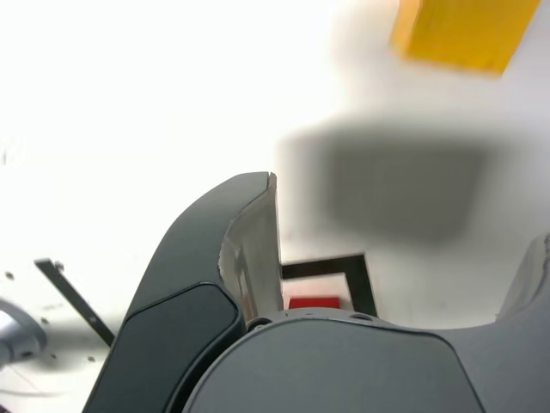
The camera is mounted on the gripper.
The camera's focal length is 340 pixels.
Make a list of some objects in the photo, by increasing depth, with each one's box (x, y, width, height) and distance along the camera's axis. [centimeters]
- yellow block: [391, 0, 149, 74], 12.6 cm
- red block: [289, 297, 51, 12], 27.1 cm

